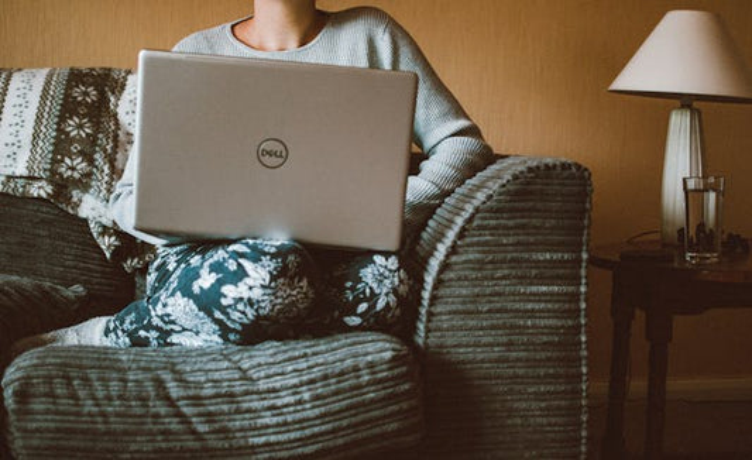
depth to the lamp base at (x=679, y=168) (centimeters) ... 232.5
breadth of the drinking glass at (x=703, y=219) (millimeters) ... 63
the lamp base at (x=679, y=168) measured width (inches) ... 2.7
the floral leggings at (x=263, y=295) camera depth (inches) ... 67.9
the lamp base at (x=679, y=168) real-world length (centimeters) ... 25.5
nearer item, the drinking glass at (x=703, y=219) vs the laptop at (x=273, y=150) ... laptop
